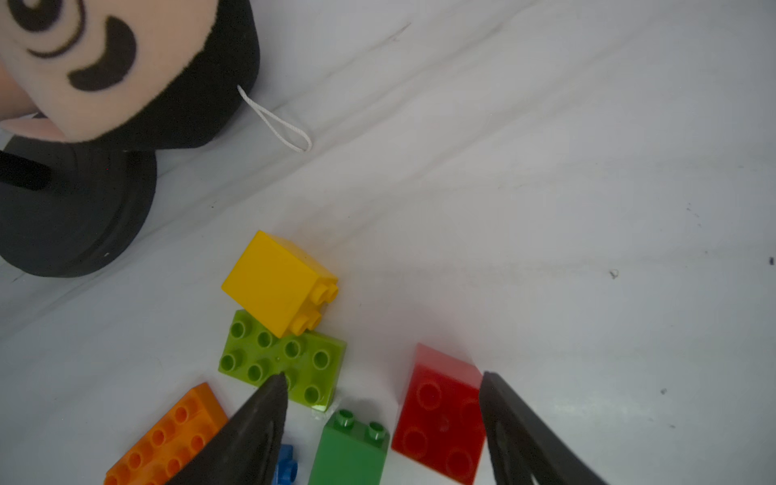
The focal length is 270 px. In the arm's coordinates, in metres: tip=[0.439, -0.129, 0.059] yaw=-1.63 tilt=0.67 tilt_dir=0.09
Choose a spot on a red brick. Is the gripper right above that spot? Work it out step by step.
Red brick: at (441, 415)
Going straight down, the gripper lands at: (396, 358)
Offset right in the image ≈ 0.020 m
Offset up in the image ≈ -0.010 m
Image right, in the arm's axes = (cos(yaw), sin(yaw)) = (cos(-1.63), sin(-1.63)) = (-0.059, -0.998)
Image up, in the arm's axes = (-sin(yaw), cos(yaw)) = (0.998, -0.059)
Move = offset right · image right + offset up · image up = 0.020 · (-0.059, -0.998) + (-0.010) · (0.998, -0.059) = (-0.011, -0.019) m
New position = tip + move = (0.439, -0.129) + (-0.011, -0.019) = (0.428, -0.148) m
Length of the move = √((-0.011)² + (-0.019)²) = 0.022 m
Lined up (within 0.02 m)? 0.022 ≥ 0.02, so no
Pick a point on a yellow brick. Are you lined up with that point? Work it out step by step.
Yellow brick: at (277, 282)
Going straight down, the gripper lands at: (396, 358)
Offset right in the image ≈ -0.051 m
Offset up in the image ≈ 0.037 m
Image right, in the arm's axes = (cos(yaw), sin(yaw)) = (cos(-1.63), sin(-1.63)) = (-0.059, -0.998)
Image up, in the arm's axes = (-sin(yaw), cos(yaw)) = (0.998, -0.059)
Move = offset right · image right + offset up · image up = -0.051 · (-0.059, -0.998) + 0.037 · (0.998, -0.059) = (0.040, 0.049) m
New position = tip + move = (0.439, -0.129) + (0.040, 0.049) = (0.479, -0.080) m
Length of the move = √(0.040² + 0.049²) = 0.063 m
Lined up (within 0.02 m)? 0.063 ≥ 0.02, so no
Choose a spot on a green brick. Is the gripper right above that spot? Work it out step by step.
Green brick: at (348, 449)
Going straight down, the gripper lands at: (396, 358)
Offset right in the image ≈ -0.021 m
Offset up in the image ≈ -0.033 m
Image right, in the arm's axes = (cos(yaw), sin(yaw)) = (cos(-1.63), sin(-1.63)) = (-0.059, -0.998)
Image up, in the arm's axes = (-sin(yaw), cos(yaw)) = (0.998, -0.059)
Move = offset right · image right + offset up · image up = -0.021 · (-0.059, -0.998) + (-0.033) · (0.998, -0.059) = (-0.032, 0.023) m
New position = tip + move = (0.439, -0.129) + (-0.032, 0.023) = (0.407, -0.106) m
Length of the move = √((-0.032)² + 0.023²) = 0.039 m
Lined up (within 0.02 m)? 0.039 ≥ 0.02, so no
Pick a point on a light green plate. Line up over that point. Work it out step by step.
Light green plate: at (282, 361)
Going straight down, the gripper lands at: (396, 358)
Offset right in the image ≈ -0.059 m
Offset up in the image ≈ 0.000 m
Image right, in the arm's axes = (cos(yaw), sin(yaw)) = (cos(-1.63), sin(-1.63)) = (-0.059, -0.998)
Image up, in the arm's axes = (-sin(yaw), cos(yaw)) = (0.998, -0.059)
Move = offset right · image right + offset up · image up = -0.059 · (-0.059, -0.998) + 0.000 · (0.998, -0.059) = (0.003, 0.059) m
New position = tip + move = (0.439, -0.129) + (0.003, 0.059) = (0.442, -0.070) m
Length of the move = √(0.003² + 0.059²) = 0.059 m
Already lined up (within 0.02 m)? 0.059 ≥ 0.02, so no
